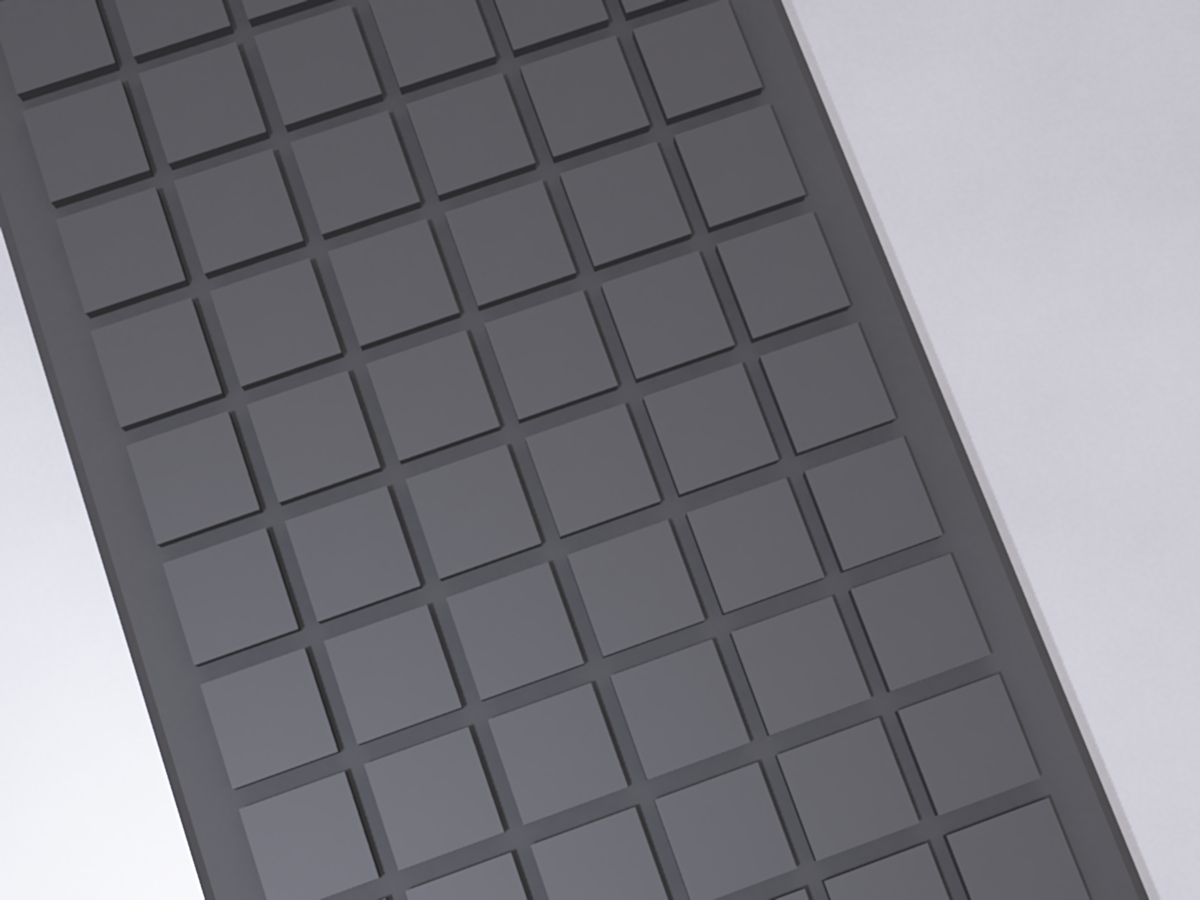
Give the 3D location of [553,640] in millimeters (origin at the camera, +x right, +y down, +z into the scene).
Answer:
(-7, 28, 261)

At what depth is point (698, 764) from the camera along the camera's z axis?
26.0cm

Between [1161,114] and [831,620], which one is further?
[1161,114]

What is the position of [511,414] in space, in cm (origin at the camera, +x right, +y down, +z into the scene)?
(-1.4, -0.5, 27.1)

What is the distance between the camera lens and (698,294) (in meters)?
0.272

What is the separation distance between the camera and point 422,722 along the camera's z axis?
0.854 ft

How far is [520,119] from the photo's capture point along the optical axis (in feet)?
0.923

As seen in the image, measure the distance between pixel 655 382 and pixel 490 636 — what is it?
0.153 ft

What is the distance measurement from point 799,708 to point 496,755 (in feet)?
0.148

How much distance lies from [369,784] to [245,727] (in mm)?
20

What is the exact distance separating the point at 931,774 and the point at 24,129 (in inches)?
6.76

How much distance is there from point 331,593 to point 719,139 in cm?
9.2

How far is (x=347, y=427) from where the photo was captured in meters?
0.268

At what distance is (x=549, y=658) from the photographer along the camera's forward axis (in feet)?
0.855

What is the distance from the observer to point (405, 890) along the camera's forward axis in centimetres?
25.6

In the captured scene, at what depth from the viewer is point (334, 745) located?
0.258m

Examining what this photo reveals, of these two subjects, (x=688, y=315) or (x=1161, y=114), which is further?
(x=1161, y=114)

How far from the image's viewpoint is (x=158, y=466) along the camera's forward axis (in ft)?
0.873

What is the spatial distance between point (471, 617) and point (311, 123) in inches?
3.27

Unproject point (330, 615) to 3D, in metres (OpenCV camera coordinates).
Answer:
(-0.040, 0.024, 0.262)
